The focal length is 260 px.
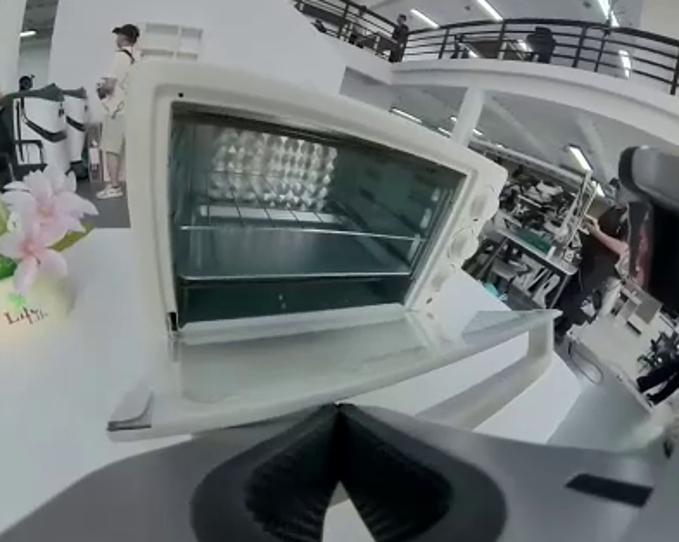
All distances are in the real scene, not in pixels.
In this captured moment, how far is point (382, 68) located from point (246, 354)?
6.055 m

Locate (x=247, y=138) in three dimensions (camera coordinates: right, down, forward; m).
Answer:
(-0.144, -0.211, 0.376)

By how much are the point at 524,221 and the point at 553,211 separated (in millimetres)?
407

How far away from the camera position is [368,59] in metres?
4.291

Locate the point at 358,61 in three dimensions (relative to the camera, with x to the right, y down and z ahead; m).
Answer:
(0.383, -4.026, 4.229)

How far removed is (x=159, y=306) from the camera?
0.209m

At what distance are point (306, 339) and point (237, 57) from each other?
382.7 cm

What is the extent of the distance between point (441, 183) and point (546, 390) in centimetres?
40.2

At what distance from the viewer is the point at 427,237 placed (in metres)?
0.352

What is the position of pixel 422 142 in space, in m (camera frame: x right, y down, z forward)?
(0.080, -0.125, 0.233)

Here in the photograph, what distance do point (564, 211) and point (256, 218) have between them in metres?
3.613

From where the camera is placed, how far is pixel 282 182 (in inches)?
17.29

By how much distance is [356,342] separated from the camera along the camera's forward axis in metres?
0.312

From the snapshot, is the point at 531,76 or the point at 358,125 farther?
the point at 531,76

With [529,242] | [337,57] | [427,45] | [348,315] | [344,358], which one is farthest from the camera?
[427,45]

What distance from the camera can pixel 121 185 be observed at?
237.4 cm

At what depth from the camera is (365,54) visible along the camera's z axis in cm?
421.0

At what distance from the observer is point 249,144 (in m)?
0.381

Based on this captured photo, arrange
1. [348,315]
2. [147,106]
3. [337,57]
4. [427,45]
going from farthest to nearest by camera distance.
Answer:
[427,45]
[337,57]
[348,315]
[147,106]

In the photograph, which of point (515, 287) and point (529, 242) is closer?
point (529, 242)

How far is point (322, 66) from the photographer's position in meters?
3.186

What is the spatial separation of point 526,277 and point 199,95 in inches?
164.36

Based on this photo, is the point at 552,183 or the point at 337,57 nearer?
the point at 552,183
